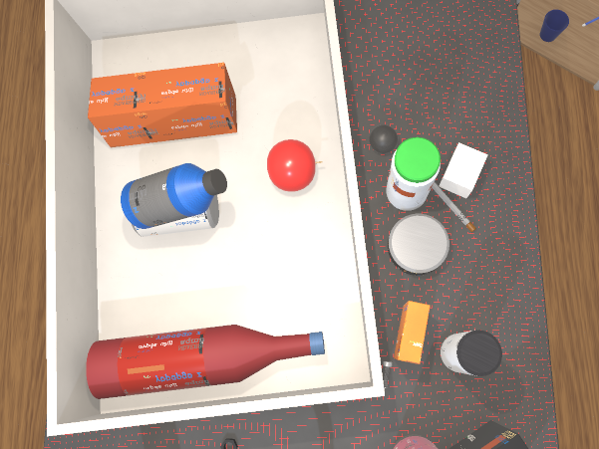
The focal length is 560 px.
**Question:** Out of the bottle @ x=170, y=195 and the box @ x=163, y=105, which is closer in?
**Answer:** the bottle

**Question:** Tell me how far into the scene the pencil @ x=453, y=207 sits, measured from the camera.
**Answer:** roughly 80.9cm

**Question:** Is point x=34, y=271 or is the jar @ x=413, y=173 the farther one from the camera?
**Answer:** point x=34, y=271

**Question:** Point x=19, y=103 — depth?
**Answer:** roughly 181.0cm

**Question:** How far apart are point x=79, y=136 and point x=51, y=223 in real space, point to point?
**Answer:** roughly 16.1cm

